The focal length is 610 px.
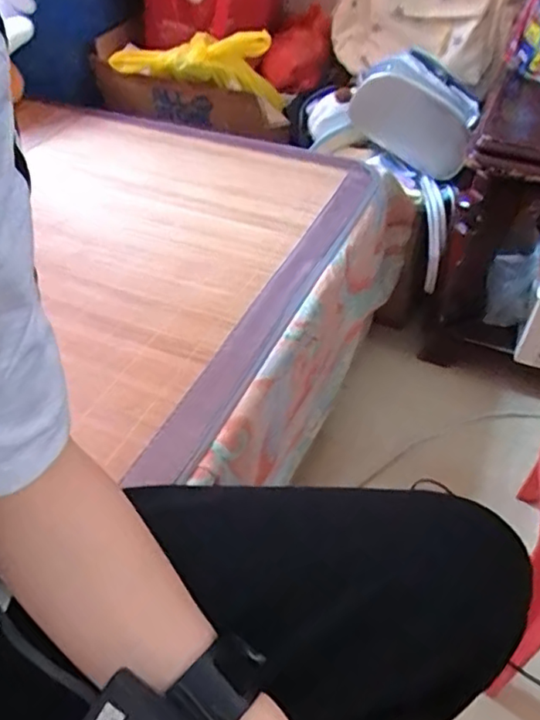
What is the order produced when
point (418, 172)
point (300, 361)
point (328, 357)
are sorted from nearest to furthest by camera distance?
point (300, 361) < point (328, 357) < point (418, 172)

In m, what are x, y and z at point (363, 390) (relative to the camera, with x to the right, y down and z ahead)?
(0.172, 0.057, 1.111)

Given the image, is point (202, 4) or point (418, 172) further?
point (202, 4)

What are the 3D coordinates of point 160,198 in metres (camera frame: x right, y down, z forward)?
(-0.161, -0.238, 0.899)

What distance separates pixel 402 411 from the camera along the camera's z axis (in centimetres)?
109.0

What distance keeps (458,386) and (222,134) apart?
60.4cm

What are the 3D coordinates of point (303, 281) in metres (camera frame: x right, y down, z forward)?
(0.042, -0.097, 0.751)

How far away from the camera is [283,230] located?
836mm

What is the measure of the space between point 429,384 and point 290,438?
42.8 cm

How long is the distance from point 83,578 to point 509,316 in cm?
92.6

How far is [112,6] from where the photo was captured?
113.6 centimetres

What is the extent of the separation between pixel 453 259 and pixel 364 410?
1.031ft

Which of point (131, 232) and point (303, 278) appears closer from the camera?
point (303, 278)

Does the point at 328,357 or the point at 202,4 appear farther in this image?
the point at 202,4

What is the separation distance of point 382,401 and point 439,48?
614 mm

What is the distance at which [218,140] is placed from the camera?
1026 millimetres

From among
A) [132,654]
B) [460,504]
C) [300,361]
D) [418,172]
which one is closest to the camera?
[132,654]

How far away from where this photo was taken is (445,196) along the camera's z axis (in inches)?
37.94

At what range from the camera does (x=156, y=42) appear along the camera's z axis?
1.156m

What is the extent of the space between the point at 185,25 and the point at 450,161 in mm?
545

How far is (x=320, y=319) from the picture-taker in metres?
0.767

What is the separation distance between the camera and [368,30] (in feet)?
3.475

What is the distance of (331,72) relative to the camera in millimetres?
1148
